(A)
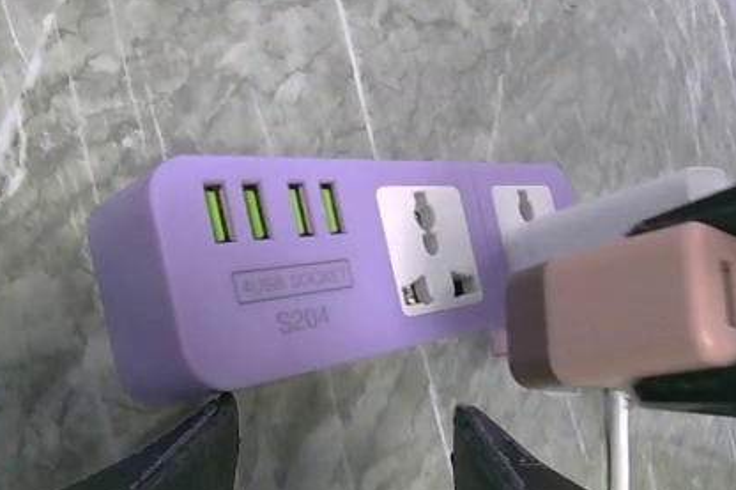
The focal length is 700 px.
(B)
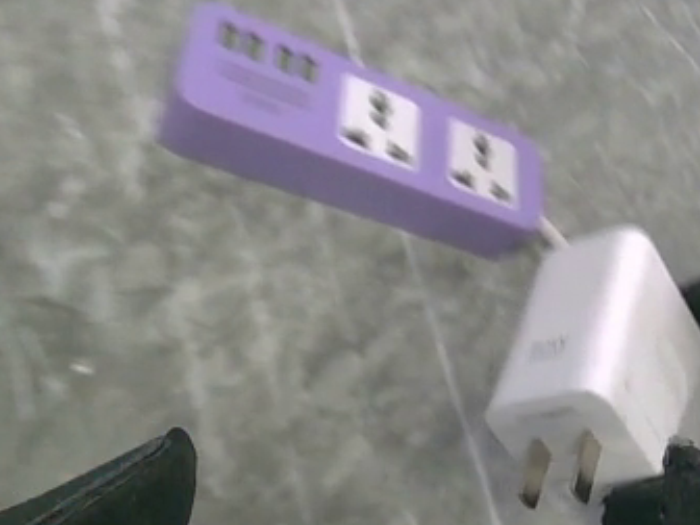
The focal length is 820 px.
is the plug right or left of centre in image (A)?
right
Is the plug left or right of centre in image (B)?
right
